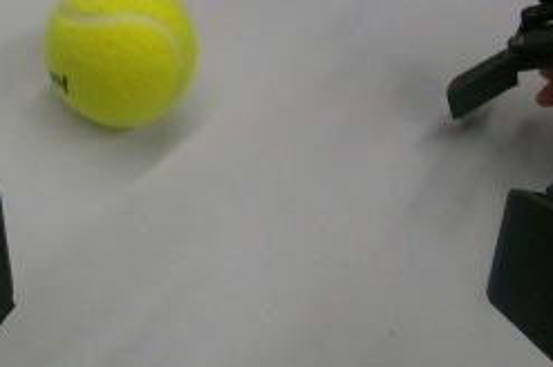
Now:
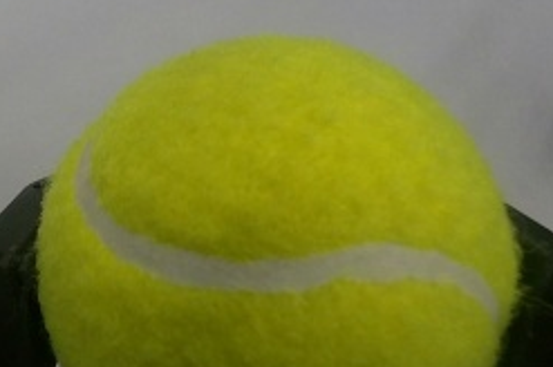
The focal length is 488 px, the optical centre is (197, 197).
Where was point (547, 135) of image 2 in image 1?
[399, 80]
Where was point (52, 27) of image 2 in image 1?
out of view
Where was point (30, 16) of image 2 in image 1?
out of view
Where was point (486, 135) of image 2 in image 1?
[355, 77]
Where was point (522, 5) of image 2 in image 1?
out of view
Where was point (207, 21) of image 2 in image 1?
out of view
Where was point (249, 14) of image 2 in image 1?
out of view
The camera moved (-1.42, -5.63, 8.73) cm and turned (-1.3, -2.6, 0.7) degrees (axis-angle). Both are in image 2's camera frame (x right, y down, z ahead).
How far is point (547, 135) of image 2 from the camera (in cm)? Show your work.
Match in image 1: (399, 80)
Lens distortion: small
Without the rotation = (399, 80) rotated by (1.3, 2.6, -0.7) degrees = (425, 63)
Parallax in x = 425 - 547 = -122 px
Pixels from centre = 425 - 197 = 228 px
Depth = (focal length * move right - pixels from centre * move ahead) / parallax = (488 * (-1.42) - 228 * 8.73) / (-122) = (-692.96 - 1990.44) / (-122) = -2683.4 / (-122) = 22.0 cm
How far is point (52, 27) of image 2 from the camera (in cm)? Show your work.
Match in image 1: out of view, so can't triangulate
Estimated depth ≈ 18.9 cm
